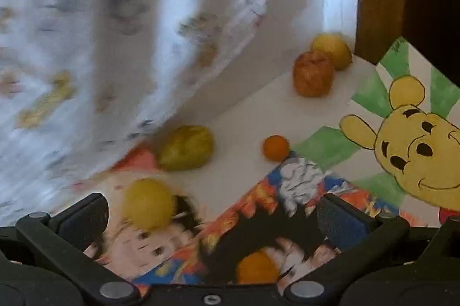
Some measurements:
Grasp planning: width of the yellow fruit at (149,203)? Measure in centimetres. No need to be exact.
6 cm
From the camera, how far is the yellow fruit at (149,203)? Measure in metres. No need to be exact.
0.32 m
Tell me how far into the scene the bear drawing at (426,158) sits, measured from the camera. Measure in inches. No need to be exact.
14 in
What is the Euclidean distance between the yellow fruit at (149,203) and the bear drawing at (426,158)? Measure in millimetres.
338 mm
